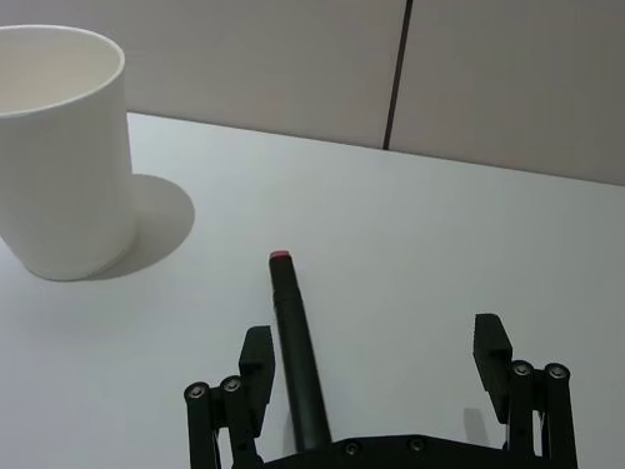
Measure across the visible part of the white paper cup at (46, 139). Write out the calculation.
Physical size: about 14.0 cm
Edge pixels: (38, 26), (56, 279)
Size in the image = sqrt((56 - 38)^2 + (279 - 26)^2) = 254 px
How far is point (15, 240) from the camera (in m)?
0.26
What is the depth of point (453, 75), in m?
0.35
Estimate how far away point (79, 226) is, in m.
0.27
